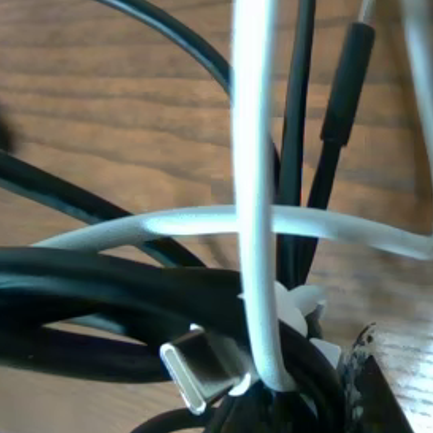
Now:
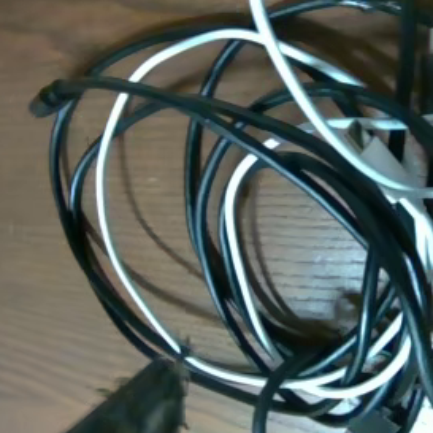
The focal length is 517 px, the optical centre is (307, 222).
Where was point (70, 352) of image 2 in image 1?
out of view
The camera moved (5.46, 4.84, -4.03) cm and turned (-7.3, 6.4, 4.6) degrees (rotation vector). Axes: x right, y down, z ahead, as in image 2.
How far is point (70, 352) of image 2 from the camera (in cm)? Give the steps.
In image 1: out of view, so can't triangulate
Estimated depth ≈ 26.8 cm
